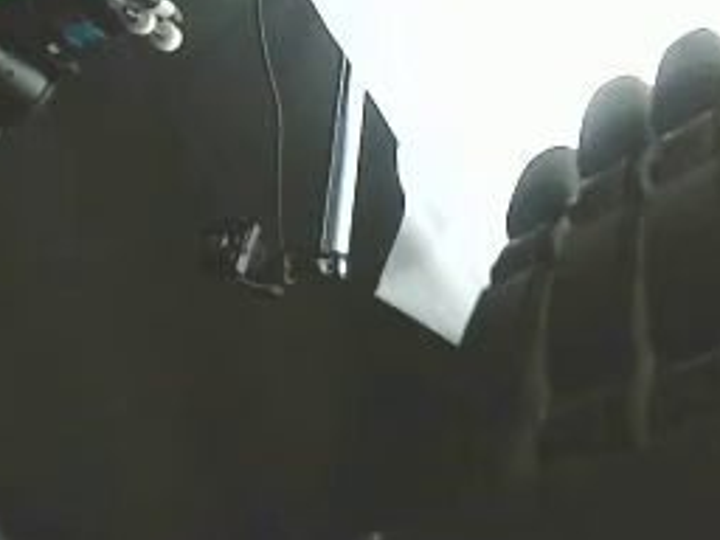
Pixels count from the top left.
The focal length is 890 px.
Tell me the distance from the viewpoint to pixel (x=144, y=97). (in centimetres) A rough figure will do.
About 76 cm.
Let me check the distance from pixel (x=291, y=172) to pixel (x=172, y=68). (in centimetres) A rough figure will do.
About 13 cm.
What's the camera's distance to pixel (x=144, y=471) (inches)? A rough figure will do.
About 35 in.
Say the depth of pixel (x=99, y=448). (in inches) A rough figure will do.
About 34 in.
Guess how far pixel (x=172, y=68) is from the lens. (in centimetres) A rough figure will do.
About 75 cm.
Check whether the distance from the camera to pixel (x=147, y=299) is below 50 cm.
Nope.
